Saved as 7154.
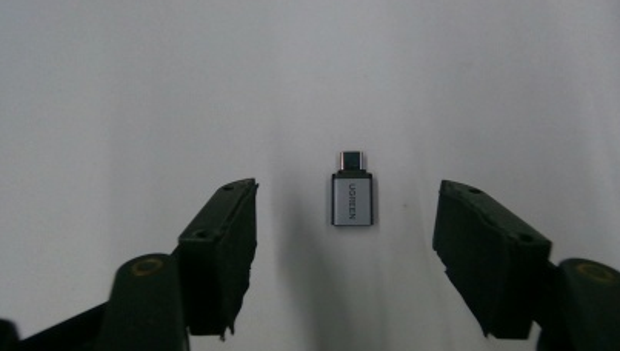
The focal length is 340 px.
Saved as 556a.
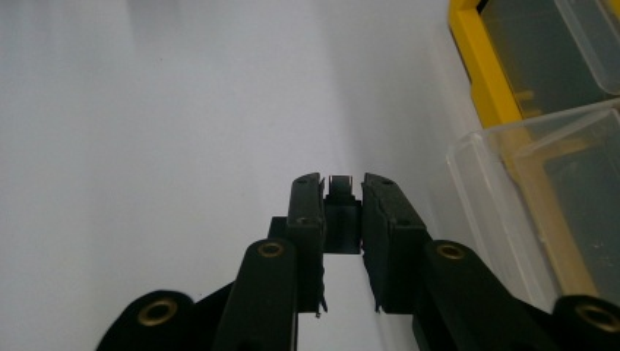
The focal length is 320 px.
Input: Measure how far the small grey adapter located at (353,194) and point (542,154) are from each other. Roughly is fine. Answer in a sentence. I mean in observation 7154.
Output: From the small grey adapter located at (353,194) to point (542,154) it is 3 in.
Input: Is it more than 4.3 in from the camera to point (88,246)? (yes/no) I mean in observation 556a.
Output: Yes.
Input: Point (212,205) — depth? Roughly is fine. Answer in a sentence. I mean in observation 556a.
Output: Point (212,205) lies at roughly 9 in from the camera.
